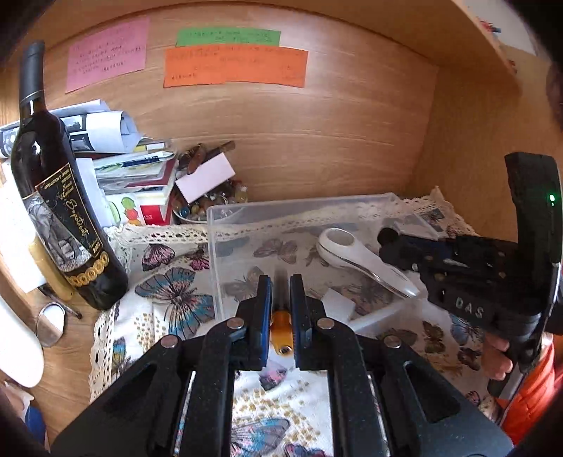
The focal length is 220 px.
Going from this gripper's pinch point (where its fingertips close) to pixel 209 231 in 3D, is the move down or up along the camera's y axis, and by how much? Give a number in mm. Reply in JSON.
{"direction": "up", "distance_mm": 31}

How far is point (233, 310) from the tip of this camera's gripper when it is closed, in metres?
0.097

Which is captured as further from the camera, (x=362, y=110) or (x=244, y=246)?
(x=362, y=110)

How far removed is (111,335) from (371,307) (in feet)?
0.930

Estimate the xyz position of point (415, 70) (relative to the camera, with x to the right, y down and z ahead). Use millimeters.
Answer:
(268, -315, 283)

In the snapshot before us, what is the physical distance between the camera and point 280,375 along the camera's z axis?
153 millimetres

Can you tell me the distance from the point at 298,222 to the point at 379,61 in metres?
0.324

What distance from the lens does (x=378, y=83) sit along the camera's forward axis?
0.296m

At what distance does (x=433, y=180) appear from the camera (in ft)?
1.282

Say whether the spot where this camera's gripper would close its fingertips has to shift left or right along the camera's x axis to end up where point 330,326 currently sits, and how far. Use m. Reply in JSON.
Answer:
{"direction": "right", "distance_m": 0.019}

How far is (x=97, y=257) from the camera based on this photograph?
15.5 centimetres

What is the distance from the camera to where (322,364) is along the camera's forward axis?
0.066 m

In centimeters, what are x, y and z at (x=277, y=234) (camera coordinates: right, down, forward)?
(-0.6, 0.9, 30.2)

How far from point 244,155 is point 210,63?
0.155m

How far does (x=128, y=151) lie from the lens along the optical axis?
0.639 feet

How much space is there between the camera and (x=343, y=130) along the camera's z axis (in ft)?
1.124

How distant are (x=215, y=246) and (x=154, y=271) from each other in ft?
0.275

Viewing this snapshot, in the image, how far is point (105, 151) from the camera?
16.2 cm

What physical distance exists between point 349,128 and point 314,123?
0.230ft

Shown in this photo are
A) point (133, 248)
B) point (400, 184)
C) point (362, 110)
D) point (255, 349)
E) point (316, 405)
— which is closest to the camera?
point (255, 349)

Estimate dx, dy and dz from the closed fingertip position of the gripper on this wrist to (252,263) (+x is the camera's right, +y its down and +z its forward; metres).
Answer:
(-0.035, 0.008, 0.126)

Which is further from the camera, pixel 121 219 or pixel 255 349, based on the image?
pixel 121 219

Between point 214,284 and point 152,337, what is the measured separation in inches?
4.09

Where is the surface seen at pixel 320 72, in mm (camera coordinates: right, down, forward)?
(60, -239, 269)

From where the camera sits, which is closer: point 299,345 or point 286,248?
point 299,345

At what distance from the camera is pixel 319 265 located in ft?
0.865

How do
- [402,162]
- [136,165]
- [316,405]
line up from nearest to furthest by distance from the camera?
1. [316,405]
2. [136,165]
3. [402,162]
